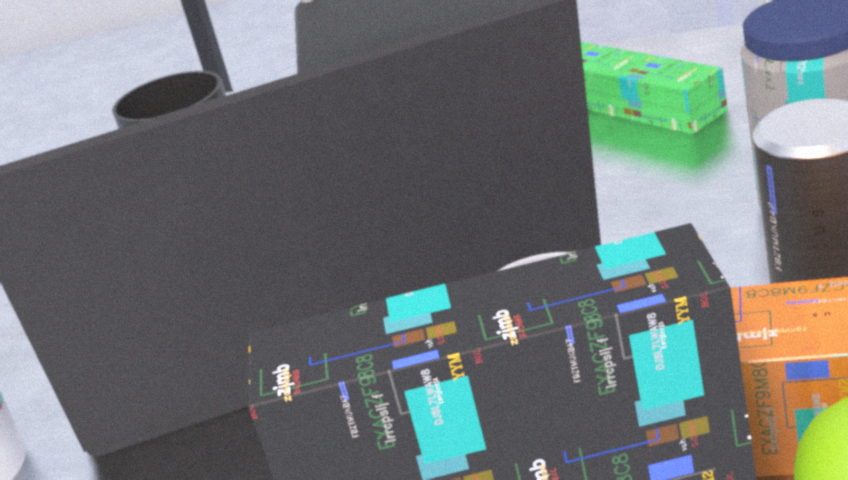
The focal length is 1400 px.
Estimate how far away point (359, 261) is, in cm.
82.8
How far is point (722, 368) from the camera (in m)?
0.61
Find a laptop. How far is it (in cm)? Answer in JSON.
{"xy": [292, 212], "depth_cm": 79.1}
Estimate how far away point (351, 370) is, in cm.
59.5
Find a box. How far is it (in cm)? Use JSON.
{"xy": [652, 88], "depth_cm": 106.4}
